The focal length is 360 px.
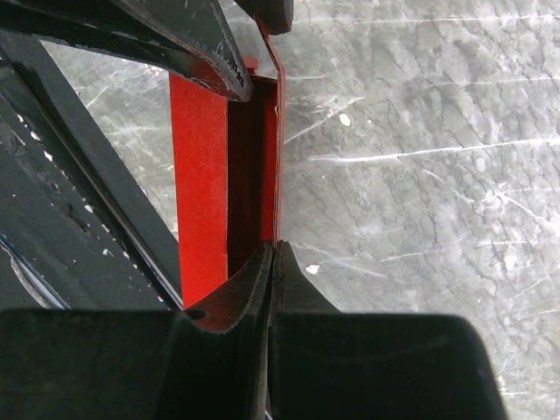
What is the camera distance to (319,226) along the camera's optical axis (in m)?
0.24

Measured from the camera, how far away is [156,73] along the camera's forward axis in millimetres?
202

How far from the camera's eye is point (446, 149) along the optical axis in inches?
8.96

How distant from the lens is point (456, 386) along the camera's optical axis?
0.095 ft

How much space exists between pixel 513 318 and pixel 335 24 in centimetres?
26.6

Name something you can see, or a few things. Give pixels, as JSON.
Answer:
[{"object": "dark hollow", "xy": [249, 162]}]

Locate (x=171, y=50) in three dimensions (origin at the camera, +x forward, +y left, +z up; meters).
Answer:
(0.098, 0.030, 0.044)

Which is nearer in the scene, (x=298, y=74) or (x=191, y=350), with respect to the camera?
(x=191, y=350)

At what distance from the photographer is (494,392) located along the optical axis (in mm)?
29

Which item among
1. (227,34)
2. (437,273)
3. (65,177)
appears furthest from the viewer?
(437,273)

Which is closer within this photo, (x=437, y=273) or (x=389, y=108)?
(x=389, y=108)

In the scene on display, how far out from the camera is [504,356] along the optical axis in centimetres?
30.2

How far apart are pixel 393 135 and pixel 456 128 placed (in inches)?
1.60

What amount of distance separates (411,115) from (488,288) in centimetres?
15.4

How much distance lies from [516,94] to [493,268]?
0.416ft

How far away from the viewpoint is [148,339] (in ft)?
0.11

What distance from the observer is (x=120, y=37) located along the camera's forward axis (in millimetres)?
95

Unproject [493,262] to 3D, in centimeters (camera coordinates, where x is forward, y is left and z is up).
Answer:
(26.4, -16.0, -4.0)
